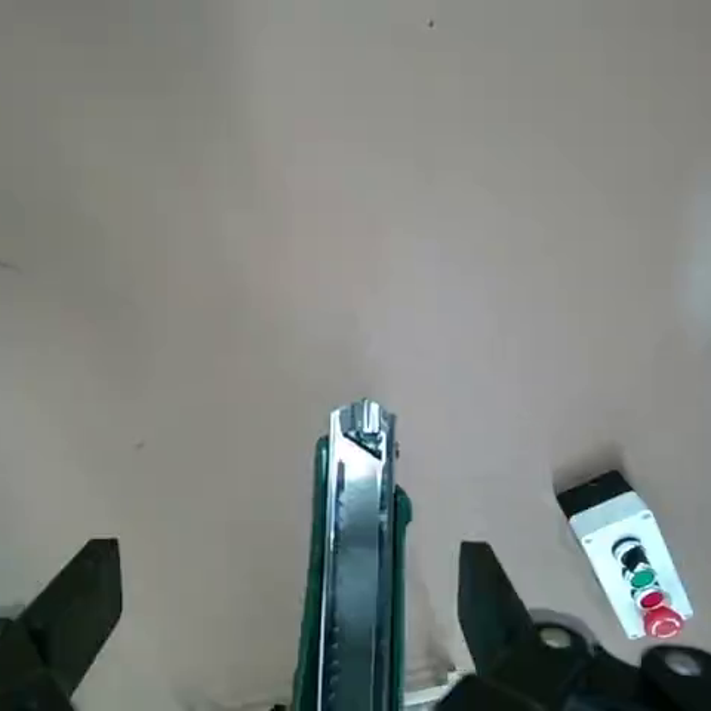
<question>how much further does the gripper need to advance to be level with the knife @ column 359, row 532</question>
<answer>Close to 31 mm.</answer>
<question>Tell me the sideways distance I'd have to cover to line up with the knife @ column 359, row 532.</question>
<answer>Probably 19 mm right.</answer>
